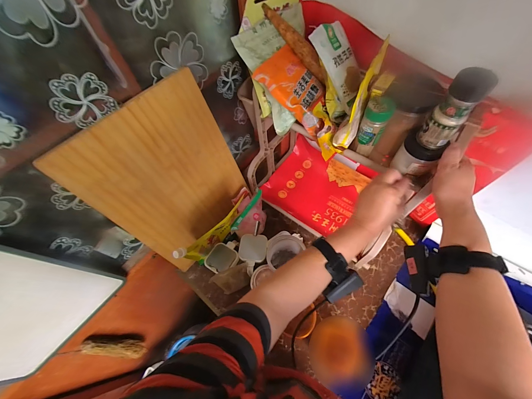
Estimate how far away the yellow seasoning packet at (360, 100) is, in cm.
39.6
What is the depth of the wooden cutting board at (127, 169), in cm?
54.6
